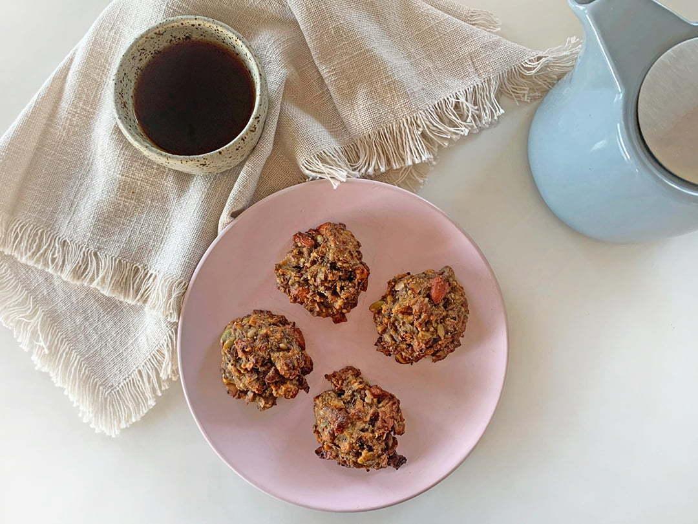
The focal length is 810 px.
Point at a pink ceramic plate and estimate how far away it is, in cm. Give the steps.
Position in the image: (332, 347)
Opposite edges: (271, 196), (413, 495)
Size in the image = √((413 − 271)² + (495 − 196)²) = 331 px
Actual size ≈ 20.4 cm
Distance from the camera = focal length × actual size / size in the image = 810 × 20.4 / 331 = 49.9 cm
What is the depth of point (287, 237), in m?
0.499
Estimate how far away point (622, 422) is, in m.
0.525
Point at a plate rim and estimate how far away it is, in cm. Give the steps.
Position in the image: (204, 433)
Opposite edges: (258, 203), (419, 494)
Size in the image = √((419 − 258)² + (494 − 203)²) = 333 px
Actual size ≈ 19.9 cm
Distance from the camera = focal length × actual size / size in the image = 810 × 19.9 / 333 = 48.4 cm
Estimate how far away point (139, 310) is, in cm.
51.7
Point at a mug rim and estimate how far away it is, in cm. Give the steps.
Position in the image: (254, 75)
Opposite edges: (117, 122), (254, 54)
Size in the image = √((254 − 117)² + (122 − 54)²) = 153 px
Actual size ≈ 8.6 cm
Distance from the camera = focal length × actual size / size in the image = 810 × 8.6 / 153 = 45.5 cm
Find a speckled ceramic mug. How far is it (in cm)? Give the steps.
Position in the image: (153, 48)
Opposite edges: (151, 27), (229, 167)
Size in the image = √((229 − 151)² + (167 − 27)²) = 160 px
Actual size ≈ 9.0 cm
Distance from the camera = focal length × actual size / size in the image = 810 × 9.0 / 160 = 45.6 cm
